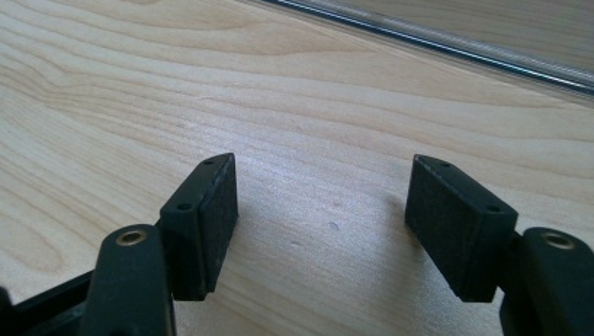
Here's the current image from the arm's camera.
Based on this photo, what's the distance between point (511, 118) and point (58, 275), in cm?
They're about 17.1 cm apart.
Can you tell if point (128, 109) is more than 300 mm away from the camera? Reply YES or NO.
NO.
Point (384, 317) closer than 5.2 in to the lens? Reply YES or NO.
YES.
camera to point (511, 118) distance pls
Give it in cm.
About 12.6 cm from the camera.
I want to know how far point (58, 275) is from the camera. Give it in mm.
Around 97 mm.
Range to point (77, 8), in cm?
That's 16.1 cm.
